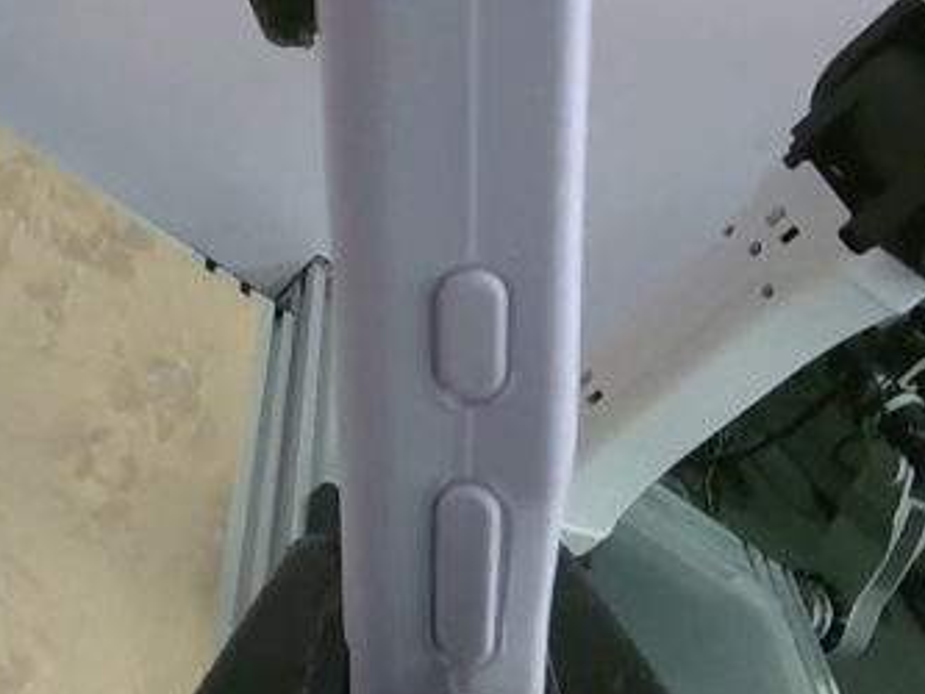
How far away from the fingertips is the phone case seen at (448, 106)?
About 5.6 cm from the phone case seen at (448, 106).
